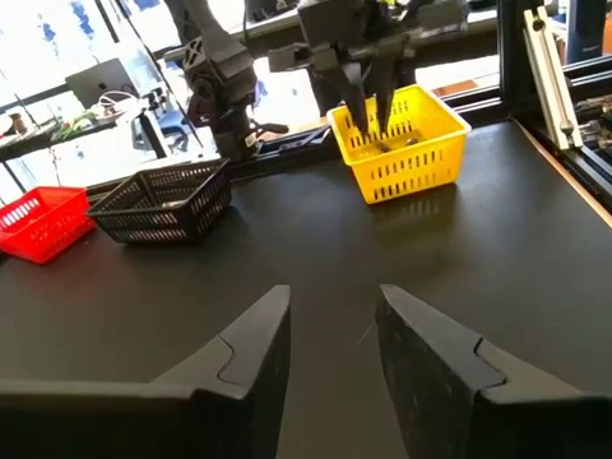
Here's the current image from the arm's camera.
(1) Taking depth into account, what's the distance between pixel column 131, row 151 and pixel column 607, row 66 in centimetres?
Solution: 302.1
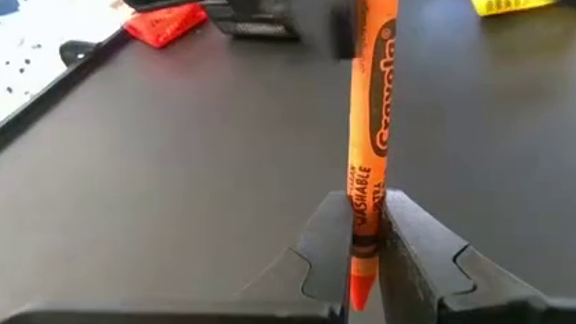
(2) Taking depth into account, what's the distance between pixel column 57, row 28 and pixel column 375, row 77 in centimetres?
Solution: 484.8
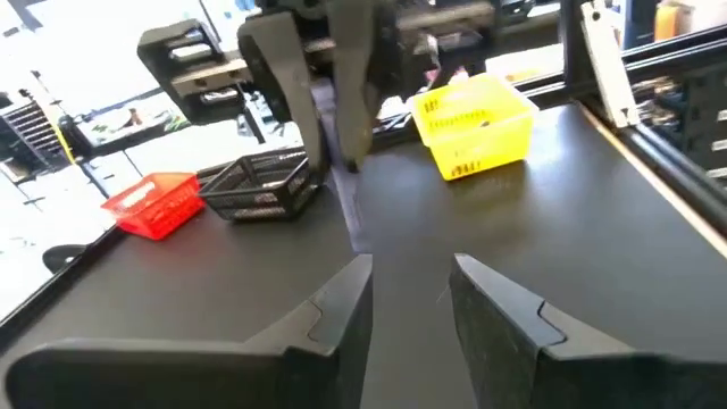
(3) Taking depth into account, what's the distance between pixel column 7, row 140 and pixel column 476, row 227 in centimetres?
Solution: 270.1
